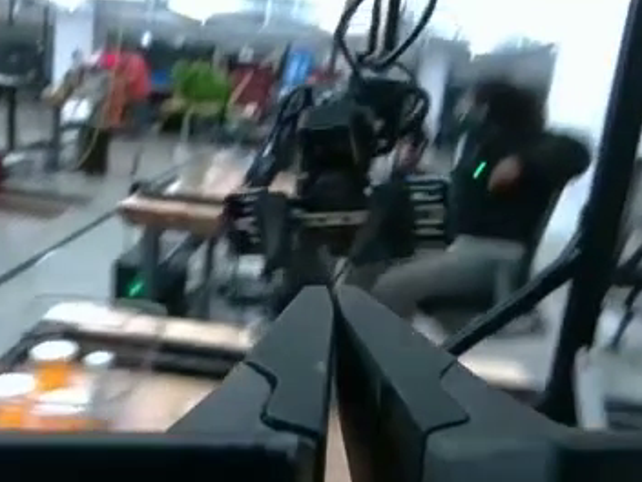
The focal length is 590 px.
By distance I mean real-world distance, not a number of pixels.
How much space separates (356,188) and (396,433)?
0.43 m

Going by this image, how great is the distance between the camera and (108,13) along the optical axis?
504.2cm

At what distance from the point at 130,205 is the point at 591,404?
4.732 ft

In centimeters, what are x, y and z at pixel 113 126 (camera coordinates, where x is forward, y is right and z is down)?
(528.0, -190.8, -104.9)

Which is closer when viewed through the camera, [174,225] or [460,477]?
[460,477]

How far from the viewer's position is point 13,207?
15.465 feet

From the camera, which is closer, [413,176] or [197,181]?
[413,176]

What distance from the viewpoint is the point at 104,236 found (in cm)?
427.1

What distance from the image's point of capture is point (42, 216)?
15.039ft

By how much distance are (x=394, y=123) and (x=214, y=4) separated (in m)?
4.97

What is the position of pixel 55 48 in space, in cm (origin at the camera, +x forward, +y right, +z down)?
(511.6, -240.5, -174.1)

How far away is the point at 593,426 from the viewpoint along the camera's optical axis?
748 mm

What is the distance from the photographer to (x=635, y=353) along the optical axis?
3466mm

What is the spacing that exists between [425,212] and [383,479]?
1.378ft

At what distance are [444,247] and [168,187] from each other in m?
1.75

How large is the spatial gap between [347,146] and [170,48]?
199.71 inches

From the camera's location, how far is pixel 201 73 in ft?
7.10

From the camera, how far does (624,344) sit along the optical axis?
355.9 centimetres

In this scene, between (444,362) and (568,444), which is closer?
(568,444)

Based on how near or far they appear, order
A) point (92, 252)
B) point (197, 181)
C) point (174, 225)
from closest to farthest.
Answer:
point (174, 225) → point (197, 181) → point (92, 252)

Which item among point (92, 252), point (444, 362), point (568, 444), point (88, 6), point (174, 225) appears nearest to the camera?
point (568, 444)

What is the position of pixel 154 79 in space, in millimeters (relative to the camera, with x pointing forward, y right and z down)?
(5184, -1511, -1457)

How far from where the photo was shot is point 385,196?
489mm
